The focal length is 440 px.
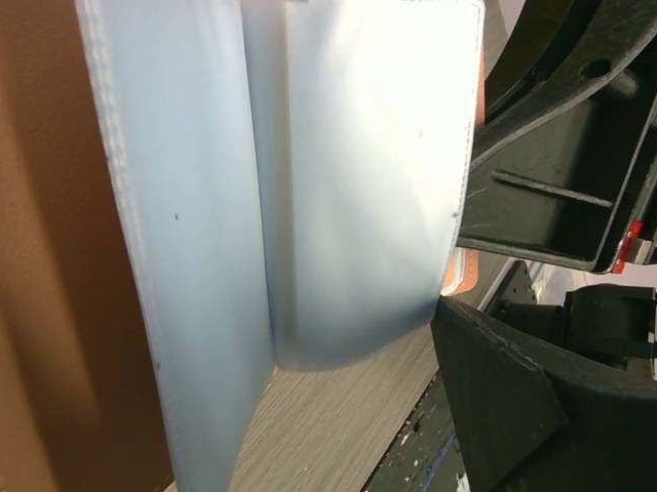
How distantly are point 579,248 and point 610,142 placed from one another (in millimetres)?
37

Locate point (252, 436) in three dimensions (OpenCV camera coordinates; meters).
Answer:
(-0.047, 0.116, 0.268)

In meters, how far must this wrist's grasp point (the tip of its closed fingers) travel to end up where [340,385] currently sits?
0.20

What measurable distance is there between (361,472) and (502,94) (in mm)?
292

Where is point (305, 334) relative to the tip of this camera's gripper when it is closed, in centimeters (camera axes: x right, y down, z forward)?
(0.4, 0.6, -2.4)

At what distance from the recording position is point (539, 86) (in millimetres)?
147

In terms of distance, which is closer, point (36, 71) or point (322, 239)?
point (36, 71)

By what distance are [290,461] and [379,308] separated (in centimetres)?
20.5

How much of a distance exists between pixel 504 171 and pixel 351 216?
5.8 centimetres

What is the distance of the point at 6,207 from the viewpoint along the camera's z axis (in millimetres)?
59

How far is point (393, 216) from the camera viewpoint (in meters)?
0.12

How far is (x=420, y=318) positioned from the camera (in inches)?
5.47

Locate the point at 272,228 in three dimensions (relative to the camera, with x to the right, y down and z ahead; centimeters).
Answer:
(-1.4, -0.5, 11.3)

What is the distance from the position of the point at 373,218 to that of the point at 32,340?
8.1 centimetres

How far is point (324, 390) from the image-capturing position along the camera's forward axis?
1.029ft

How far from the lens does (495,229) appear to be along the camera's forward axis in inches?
5.84

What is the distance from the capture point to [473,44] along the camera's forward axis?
0.12 metres

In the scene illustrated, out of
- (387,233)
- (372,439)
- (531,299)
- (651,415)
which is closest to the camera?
(651,415)

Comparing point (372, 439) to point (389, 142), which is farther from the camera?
point (372, 439)

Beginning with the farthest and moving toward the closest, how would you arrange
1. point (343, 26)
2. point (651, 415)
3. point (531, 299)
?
1. point (531, 299)
2. point (343, 26)
3. point (651, 415)

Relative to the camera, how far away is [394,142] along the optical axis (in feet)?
0.37

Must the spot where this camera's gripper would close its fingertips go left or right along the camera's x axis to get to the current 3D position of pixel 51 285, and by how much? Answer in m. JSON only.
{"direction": "left", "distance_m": 0.032}

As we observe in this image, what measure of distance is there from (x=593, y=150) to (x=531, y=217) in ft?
0.10

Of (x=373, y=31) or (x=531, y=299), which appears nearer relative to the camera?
(x=373, y=31)

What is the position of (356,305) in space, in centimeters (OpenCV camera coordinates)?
(0.8, 1.7, 12.6)

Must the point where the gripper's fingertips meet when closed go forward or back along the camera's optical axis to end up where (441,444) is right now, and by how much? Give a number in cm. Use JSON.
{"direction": "forward", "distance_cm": 26.3}

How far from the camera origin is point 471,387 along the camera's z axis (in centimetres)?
11.5
